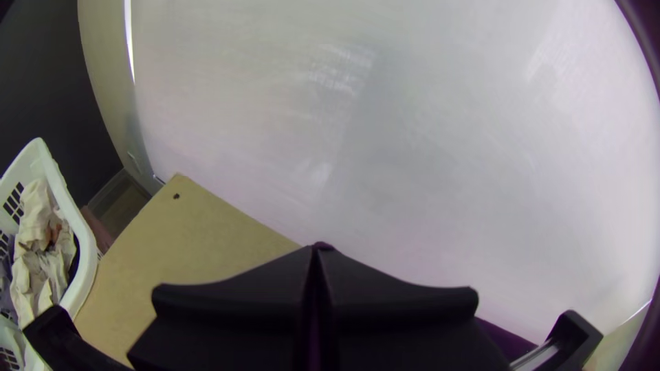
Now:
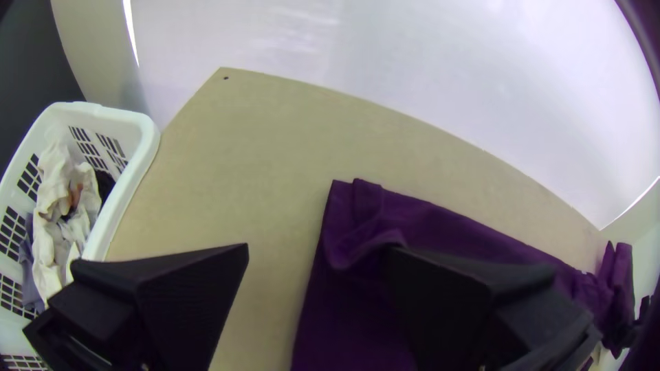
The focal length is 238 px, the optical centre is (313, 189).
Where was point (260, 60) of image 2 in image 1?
[246, 150]
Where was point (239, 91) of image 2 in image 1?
[184, 229]
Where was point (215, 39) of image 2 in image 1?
[201, 110]
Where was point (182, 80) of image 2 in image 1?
[173, 140]
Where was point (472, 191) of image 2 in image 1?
out of view
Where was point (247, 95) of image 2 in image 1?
[191, 240]
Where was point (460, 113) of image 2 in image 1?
[479, 257]
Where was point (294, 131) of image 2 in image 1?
hidden
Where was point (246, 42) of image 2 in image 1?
[232, 124]
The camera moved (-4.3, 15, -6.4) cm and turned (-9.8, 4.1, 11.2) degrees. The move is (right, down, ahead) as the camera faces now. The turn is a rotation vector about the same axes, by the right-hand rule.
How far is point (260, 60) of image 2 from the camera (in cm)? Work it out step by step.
Match in image 1: (246, 150)
Lens distortion: too large to triangulate
Depth by eye: about 39.6 cm
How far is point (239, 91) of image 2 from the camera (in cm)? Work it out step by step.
Match in image 1: (184, 229)
Lens distortion: too large to triangulate
Depth by eye: about 26.4 cm
